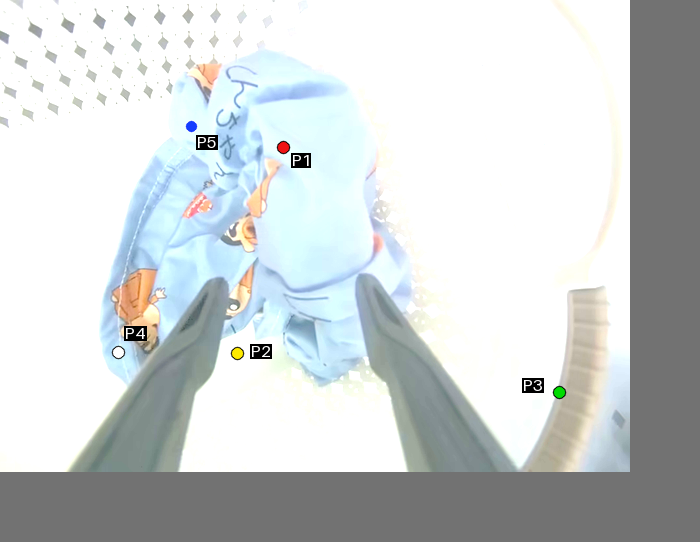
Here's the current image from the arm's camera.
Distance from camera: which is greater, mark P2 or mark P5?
mark P2
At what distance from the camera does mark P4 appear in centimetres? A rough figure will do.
17
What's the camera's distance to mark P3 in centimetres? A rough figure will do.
11
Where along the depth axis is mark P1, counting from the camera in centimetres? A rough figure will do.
12
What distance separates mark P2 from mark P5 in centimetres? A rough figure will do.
14
